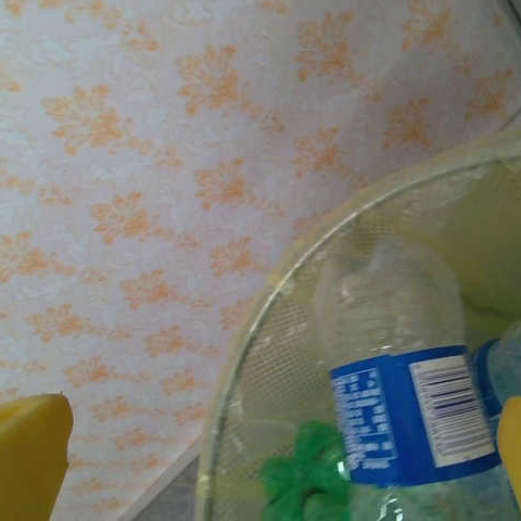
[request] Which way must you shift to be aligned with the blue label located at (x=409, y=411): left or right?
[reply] Easy: right.
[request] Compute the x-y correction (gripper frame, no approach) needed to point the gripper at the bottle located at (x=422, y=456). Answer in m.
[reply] It's 0.044 metres right and 0.045 metres down in the gripper's frame.
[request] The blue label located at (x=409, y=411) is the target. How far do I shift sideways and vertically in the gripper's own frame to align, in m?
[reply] Shift 0.041 metres right and 0.036 metres down.
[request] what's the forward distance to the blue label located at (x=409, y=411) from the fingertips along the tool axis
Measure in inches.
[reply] About 1.4 inches.
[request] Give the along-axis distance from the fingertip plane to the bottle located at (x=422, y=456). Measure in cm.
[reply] Around 2.6 centimetres forward.
